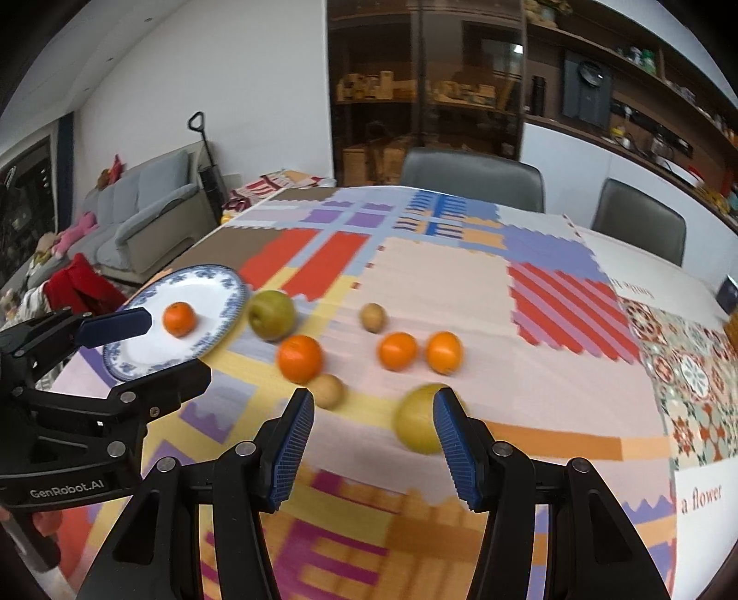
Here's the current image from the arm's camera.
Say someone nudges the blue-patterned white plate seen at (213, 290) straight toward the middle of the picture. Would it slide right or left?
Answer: Right
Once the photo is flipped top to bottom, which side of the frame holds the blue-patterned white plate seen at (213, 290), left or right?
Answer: Left
